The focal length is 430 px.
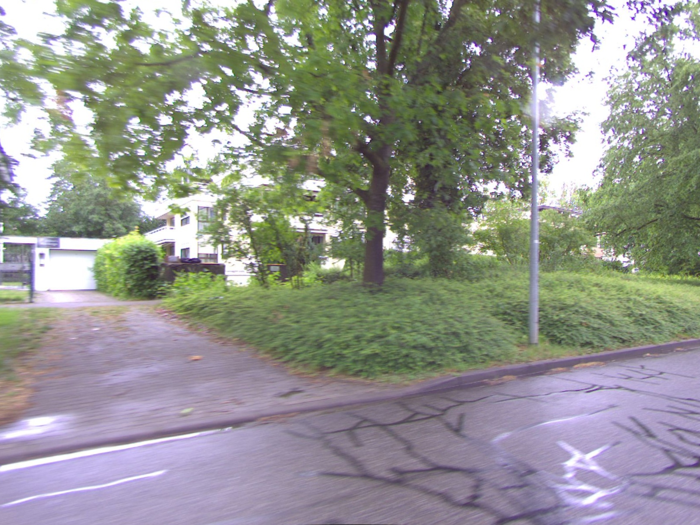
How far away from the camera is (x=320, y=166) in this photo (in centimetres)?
625

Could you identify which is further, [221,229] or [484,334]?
[221,229]

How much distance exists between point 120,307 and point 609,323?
1266cm

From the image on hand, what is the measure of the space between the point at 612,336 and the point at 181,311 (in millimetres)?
10523

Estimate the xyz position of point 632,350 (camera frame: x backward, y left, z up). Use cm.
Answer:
(-881, -584, -174)

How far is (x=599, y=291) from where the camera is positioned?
1092 centimetres

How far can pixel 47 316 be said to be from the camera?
10.9 m

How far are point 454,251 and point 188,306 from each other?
25.0 ft

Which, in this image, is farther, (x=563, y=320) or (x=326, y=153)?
(x=563, y=320)

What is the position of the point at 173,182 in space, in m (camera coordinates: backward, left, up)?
(-11.34, 4.62, 2.01)

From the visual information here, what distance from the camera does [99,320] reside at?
10.3m

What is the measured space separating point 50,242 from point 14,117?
73.5ft

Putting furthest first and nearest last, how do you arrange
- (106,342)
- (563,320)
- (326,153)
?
(563,320) > (106,342) > (326,153)

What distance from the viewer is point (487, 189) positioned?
8.78 metres

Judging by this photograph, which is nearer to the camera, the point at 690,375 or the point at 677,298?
the point at 690,375

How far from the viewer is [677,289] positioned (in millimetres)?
13568

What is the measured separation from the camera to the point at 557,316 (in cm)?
896

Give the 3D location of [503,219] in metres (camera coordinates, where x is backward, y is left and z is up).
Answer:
(-20.49, -7.35, 1.97)

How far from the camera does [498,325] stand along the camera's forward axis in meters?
8.01

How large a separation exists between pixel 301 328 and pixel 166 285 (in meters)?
8.90

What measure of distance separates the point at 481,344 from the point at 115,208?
4652cm

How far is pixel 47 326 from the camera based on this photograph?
9.72m

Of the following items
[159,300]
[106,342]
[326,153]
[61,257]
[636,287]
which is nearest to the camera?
[326,153]
